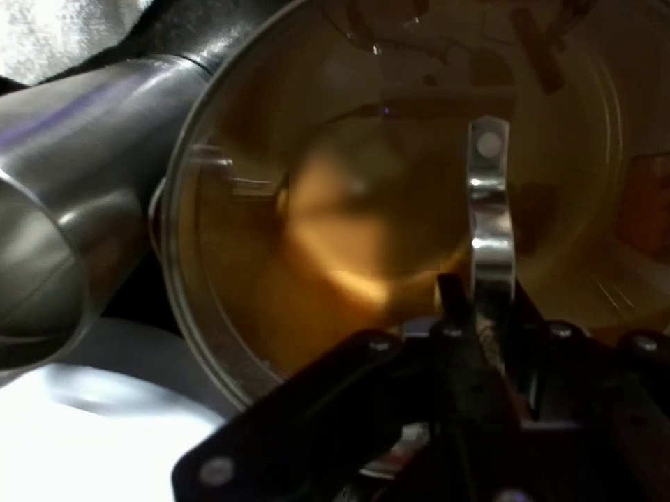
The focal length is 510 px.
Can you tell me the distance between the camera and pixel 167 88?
0.821 ft

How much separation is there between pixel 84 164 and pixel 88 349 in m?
0.16

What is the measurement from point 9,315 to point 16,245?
0.03 meters

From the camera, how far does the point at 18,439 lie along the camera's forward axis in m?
0.43

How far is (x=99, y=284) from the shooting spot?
166mm

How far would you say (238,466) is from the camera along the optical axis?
0.09 m

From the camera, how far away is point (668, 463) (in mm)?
71

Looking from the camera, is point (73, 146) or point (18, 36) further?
point (18, 36)

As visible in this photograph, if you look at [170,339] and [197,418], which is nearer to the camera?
[197,418]

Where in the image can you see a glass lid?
(414, 194)

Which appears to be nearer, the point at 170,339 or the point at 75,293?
the point at 75,293

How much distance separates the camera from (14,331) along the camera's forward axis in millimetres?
190

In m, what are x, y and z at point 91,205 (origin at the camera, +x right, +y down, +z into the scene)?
(-0.074, -0.014, 0.164)

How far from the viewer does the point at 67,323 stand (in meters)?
0.19

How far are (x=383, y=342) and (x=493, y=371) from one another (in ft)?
0.09

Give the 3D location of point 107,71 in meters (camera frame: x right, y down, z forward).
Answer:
(-0.100, -0.080, 0.238)

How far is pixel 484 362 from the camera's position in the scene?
0.10 m
